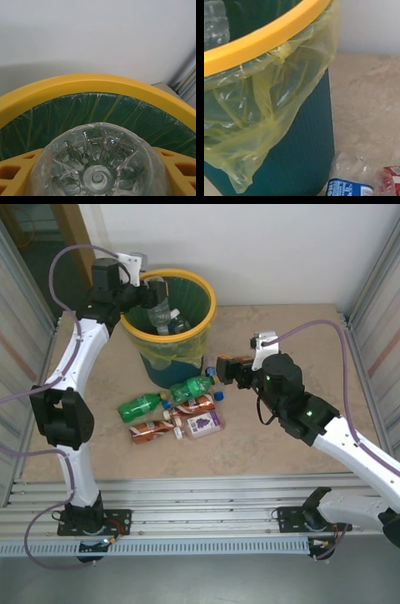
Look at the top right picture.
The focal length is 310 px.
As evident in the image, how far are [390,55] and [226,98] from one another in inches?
19.18

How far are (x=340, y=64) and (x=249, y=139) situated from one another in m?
0.43

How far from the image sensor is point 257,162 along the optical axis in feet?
0.86

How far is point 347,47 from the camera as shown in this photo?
0.70m

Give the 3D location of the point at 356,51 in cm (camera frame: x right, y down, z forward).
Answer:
(12.3, -10.6, 69.6)

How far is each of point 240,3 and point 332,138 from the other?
0.782ft

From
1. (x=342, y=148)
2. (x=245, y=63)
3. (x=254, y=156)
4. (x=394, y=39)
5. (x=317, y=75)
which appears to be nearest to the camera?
(x=245, y=63)

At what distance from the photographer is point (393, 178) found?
373mm

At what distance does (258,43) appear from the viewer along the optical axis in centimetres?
22.1

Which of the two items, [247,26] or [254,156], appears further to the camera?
[247,26]

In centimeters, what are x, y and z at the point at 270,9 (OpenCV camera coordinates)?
(-4.5, -12.7, 43.3)

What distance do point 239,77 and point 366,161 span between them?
31.4cm

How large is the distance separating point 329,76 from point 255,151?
403 mm

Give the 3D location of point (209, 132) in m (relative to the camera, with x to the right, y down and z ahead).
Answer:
(-0.081, 0.030, 0.268)

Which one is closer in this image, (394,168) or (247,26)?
(394,168)

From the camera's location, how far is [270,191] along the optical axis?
1.284 ft

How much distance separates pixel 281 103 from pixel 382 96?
13.51 inches

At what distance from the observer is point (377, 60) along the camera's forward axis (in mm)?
651

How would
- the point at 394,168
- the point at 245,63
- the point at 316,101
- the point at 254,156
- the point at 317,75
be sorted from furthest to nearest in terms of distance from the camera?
the point at 394,168 > the point at 316,101 > the point at 317,75 > the point at 254,156 > the point at 245,63

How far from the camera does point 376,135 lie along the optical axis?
0.51 m

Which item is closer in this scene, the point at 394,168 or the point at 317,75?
the point at 317,75

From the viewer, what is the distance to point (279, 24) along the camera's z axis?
0.748 ft

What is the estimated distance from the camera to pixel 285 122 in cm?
27.6
